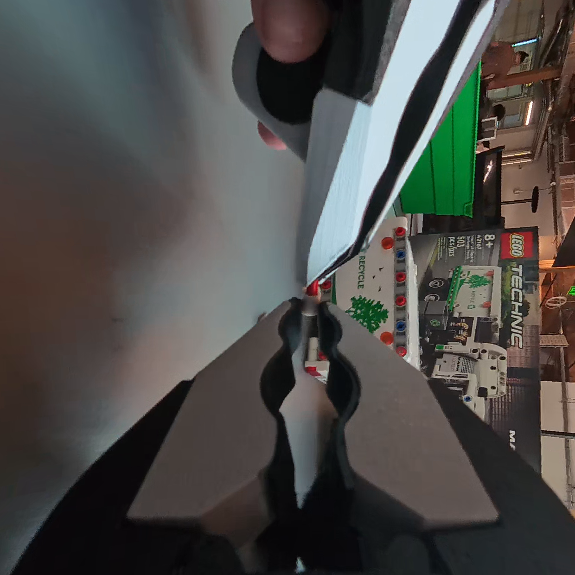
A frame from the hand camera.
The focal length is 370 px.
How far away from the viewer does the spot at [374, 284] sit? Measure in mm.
about 236 mm
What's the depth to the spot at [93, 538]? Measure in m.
about 0.058 m
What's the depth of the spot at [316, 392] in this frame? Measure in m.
about 0.251 m
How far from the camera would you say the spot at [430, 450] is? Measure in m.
about 0.070 m
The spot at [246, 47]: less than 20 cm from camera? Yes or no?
yes
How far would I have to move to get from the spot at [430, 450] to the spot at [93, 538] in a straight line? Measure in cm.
about 6.3 cm
